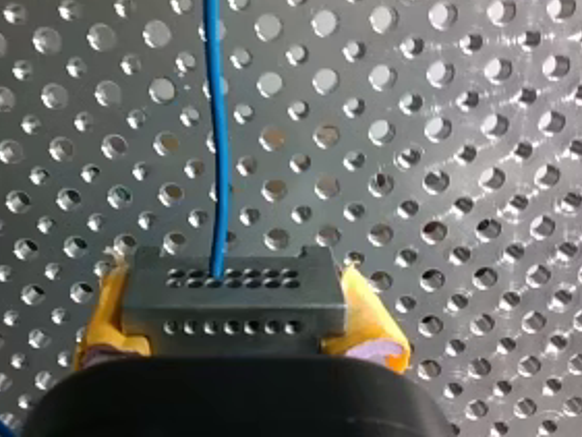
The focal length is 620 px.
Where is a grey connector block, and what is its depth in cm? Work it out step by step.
Location: (264, 311)
Edge pixels: (122, 303), (342, 300)
Size in the image = √((342 - 122)² + (303 - 300)²) = 220 px
Actual size ≈ 4.1 cm
Depth = focal length × actual size / size in the image = 620 × 4.1 / 220 = 11.6 cm
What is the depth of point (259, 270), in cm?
12.3
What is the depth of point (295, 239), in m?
0.244
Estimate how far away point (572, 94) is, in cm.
22.4
